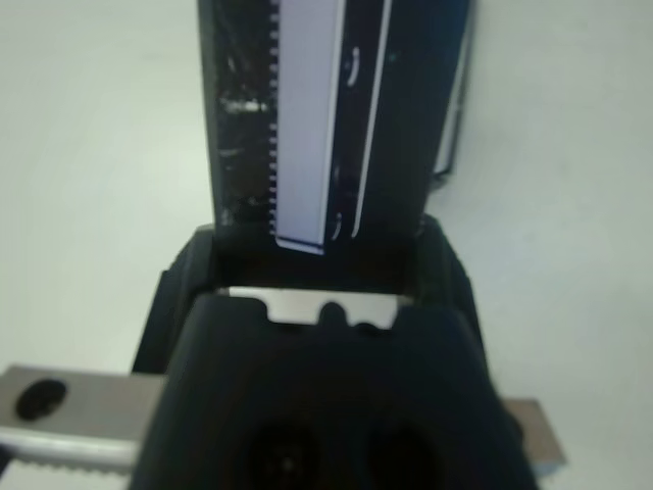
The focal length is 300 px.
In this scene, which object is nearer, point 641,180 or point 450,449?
point 450,449

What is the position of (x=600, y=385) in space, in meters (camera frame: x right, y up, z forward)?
(0.126, -0.060, 0.126)

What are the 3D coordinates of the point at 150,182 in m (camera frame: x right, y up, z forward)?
(-0.077, 0.031, 0.148)

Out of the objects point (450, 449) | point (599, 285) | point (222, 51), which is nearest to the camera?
point (450, 449)

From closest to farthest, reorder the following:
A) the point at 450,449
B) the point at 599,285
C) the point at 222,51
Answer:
the point at 450,449 → the point at 222,51 → the point at 599,285

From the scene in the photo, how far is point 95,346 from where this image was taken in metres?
0.145

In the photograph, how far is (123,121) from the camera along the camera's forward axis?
150 millimetres

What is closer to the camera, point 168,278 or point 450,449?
point 450,449

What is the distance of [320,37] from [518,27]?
0.141 metres

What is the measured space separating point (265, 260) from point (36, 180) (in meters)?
0.146

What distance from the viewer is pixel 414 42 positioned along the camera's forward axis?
0.064m

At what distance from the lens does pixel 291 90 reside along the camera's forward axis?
0.228ft

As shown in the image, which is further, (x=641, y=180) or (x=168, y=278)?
(x=641, y=180)

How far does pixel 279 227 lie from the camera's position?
3.33 inches

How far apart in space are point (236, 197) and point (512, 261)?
12.5 centimetres

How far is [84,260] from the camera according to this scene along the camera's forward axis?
147mm

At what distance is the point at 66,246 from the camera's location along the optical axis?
148mm

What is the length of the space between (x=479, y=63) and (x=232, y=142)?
0.446 feet

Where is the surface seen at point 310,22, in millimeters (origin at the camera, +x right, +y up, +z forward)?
(0, 47, 63)

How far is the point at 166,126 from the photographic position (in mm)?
149

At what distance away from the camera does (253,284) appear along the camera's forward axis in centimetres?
9.1

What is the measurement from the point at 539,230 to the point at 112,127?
209 millimetres

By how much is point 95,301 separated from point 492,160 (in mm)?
200
